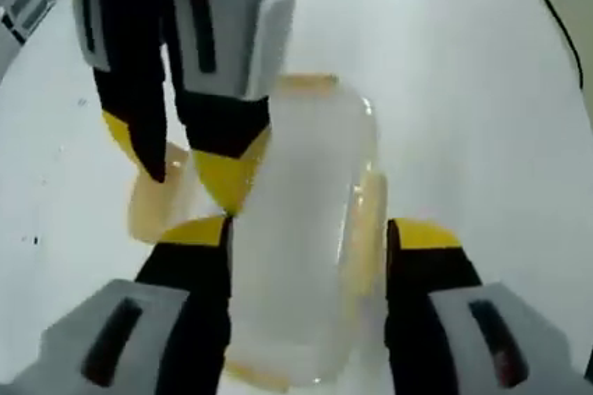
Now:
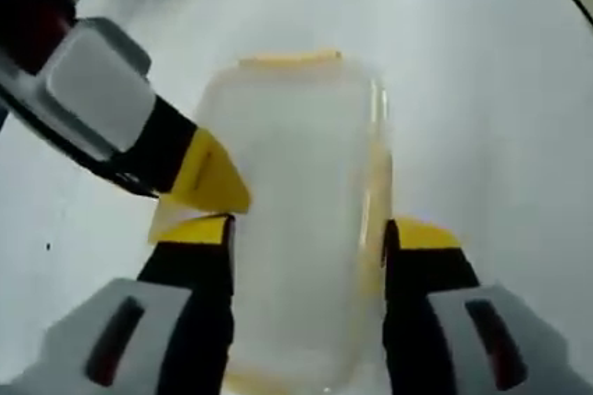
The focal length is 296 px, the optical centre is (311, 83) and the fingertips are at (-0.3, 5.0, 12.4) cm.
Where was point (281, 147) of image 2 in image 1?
[277, 157]
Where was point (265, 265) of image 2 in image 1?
[261, 262]
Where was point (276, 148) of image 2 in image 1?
[273, 158]
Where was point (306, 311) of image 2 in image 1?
[301, 304]
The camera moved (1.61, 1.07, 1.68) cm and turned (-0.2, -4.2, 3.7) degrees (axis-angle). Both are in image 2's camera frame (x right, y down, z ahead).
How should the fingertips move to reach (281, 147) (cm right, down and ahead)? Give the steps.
Match in image 1: (277, 157)
Lens distortion: small
With the camera's turn undone = (277, 157) rotated by (0.2, 4.2, -3.7) degrees = (304, 157)
Shift in x = 304 − 281 = 23 px
Pixels from centre = 304 − 311 = -7 px
Depth = (focal length × move right − pixels from centre × move ahead) ÷ shift = (296 × 1.61 − (-7) × 1.68) ÷ 23 = (476.56 − (-11.76)) ÷ 23 = 488.32 ÷ 23 = 21.2 cm
Right of the camera = (x − centre x) × depth ÷ focal length = (281 − 311) × 21.2 ÷ 296 = -2.1 cm
Down from the camera = (y − centre y) × depth ÷ focal length = (147 − 83) × 21.2 ÷ 296 = 4.6 cm
Offset = (right, down, depth) − fingertips = (-2.1, 4.6, 21.2) − (-0.3, 5.0, 12.4) = (-1.8, -0.4, 8.8) cm
If I closed now, would that point be between the fingertips? no
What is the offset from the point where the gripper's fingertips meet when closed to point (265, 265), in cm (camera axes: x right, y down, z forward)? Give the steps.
Match in image 1: (261, 262)
Lens distortion: significant, but it mostly cancels in the depth
With the camera's turn undone = (261, 262) rotated by (0.2, 4.2, -3.7) degrees = (295, 261)
Shift in x = 295 − 265 = 30 px
Pixels from centre = 295 − 311 = -16 px
Depth = (focal length × move right − pixels from centre × move ahead) ÷ shift = (296 × 1.61 − (-16) × 1.68) ÷ 30 = (476.56 − (-26.88)) ÷ 30 = 503.44 ÷ 30 = 16.8 cm
Right of the camera ≈ -3.0 cm
Down from the camera ≈ 12.1 cm
Offset = (right, down, depth) − fingertips = (-3.0, 12.1, 16.8) − (-0.3, 5.0, 12.4) = (-2.7, 7.1, 4.4) cm
If I closed now, would that point be between the fingertips? no
